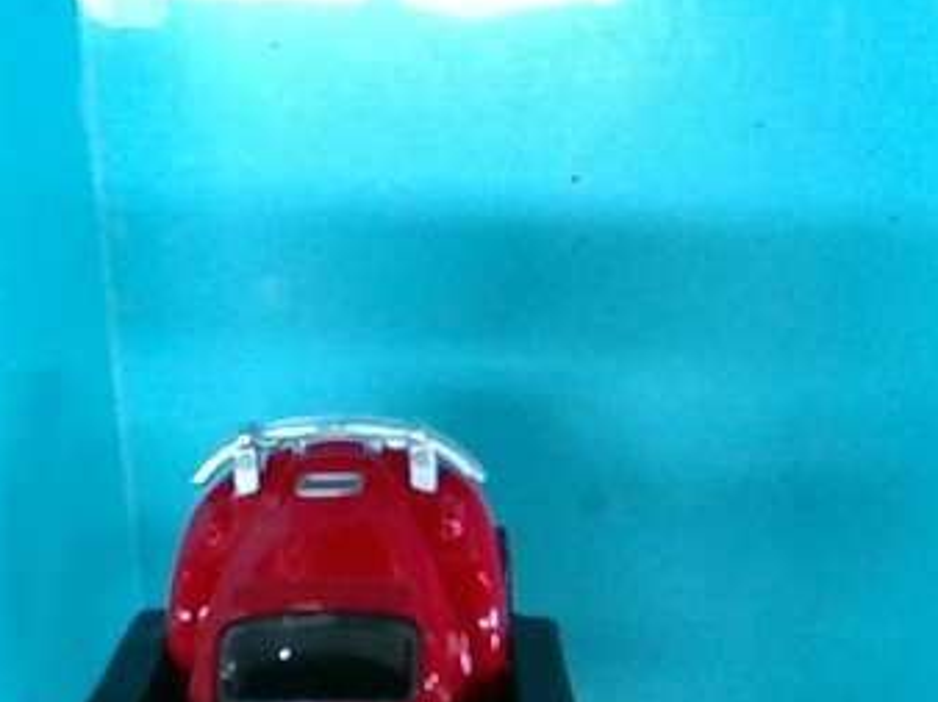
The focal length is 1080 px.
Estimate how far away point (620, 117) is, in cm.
23.5
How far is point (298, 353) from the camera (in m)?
0.245
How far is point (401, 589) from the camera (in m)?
0.128
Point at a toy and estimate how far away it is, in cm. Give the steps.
Position in the image: (337, 683)
Opposite edges: (190, 685), (503, 685)
Size in pixels = 503 − 190 = 313 px
Actual size ≈ 3.8 cm
Depth = focal length × actual size ÷ size in pixels = 1080 × 3.8 ÷ 313 = 13.1 cm
